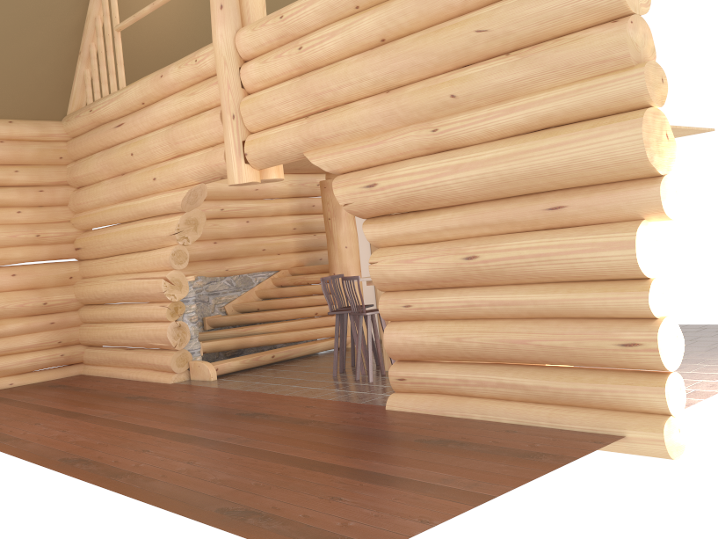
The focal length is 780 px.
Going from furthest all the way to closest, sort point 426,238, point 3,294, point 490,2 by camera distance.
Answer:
point 3,294 → point 426,238 → point 490,2

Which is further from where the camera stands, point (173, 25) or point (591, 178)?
point (173, 25)

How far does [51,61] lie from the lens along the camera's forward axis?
41.6 feet

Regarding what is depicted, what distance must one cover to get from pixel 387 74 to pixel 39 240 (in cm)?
797

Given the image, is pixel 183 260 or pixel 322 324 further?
pixel 322 324

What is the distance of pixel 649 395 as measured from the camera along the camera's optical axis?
19.4ft

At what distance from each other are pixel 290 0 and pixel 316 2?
690cm

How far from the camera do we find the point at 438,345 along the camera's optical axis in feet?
24.2

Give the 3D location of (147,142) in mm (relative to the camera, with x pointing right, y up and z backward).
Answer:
(-3059, 1840, -11195)

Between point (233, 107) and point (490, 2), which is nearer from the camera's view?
point (490, 2)

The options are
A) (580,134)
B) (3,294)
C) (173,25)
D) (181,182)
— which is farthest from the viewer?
(173,25)

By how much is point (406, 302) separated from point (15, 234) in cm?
800

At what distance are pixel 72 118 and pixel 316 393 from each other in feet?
23.2

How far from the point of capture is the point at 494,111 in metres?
6.76

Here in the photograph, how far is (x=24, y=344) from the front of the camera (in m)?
12.9

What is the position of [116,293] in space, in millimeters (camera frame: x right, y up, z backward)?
(-3790, -370, -12168)

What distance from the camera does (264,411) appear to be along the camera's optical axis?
27.8 feet

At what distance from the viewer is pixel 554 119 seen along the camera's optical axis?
6.36 metres

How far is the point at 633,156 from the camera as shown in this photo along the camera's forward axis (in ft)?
19.0

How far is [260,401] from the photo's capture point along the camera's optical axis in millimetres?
9082

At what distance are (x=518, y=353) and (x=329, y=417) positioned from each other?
2114mm

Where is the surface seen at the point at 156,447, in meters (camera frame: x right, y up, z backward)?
(-1.86, -1.64, -7.22)

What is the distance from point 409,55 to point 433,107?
1.90 ft
